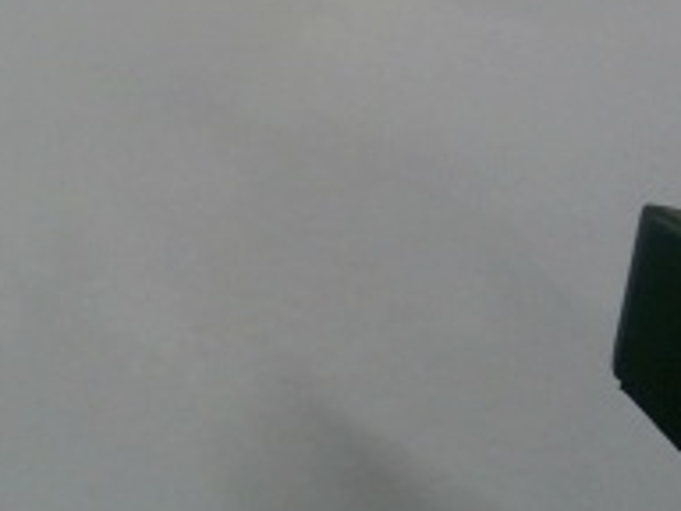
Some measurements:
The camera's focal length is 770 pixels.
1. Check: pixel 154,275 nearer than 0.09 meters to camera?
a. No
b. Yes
a. No
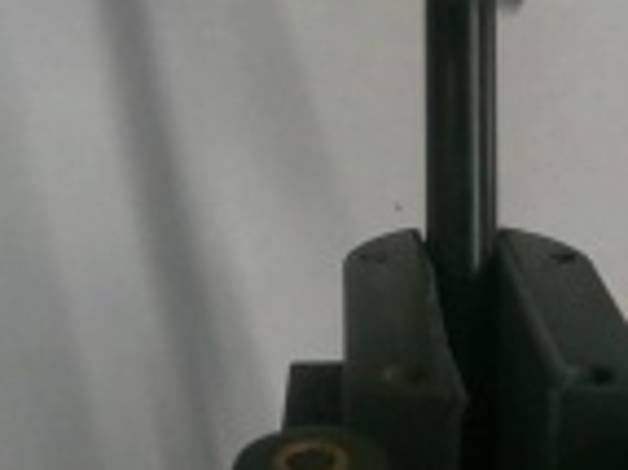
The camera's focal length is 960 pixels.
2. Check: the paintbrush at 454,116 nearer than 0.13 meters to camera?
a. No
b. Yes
b. Yes
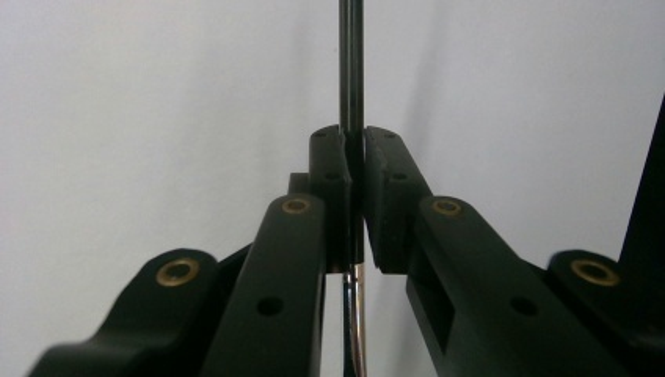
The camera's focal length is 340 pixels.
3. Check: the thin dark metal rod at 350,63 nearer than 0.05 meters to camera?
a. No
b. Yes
a. No
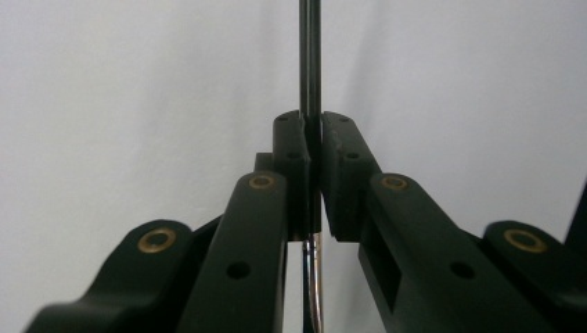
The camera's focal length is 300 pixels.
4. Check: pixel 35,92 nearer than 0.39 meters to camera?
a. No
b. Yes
b. Yes
